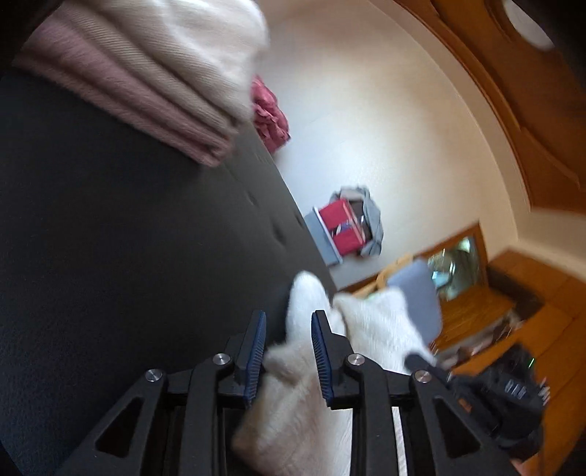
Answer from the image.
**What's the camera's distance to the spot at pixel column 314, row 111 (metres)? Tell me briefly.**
Around 2.27 metres.

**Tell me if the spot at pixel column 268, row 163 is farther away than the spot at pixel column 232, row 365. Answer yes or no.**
Yes

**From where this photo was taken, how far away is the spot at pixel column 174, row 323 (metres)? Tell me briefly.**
I'd say 0.10 metres.

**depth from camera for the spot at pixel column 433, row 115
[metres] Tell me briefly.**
Roughly 1.89 metres from the viewpoint.

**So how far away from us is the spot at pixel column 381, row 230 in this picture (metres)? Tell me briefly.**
Roughly 2.05 metres from the viewpoint.

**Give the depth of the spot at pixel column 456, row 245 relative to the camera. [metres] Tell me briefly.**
About 2.30 metres from the camera.

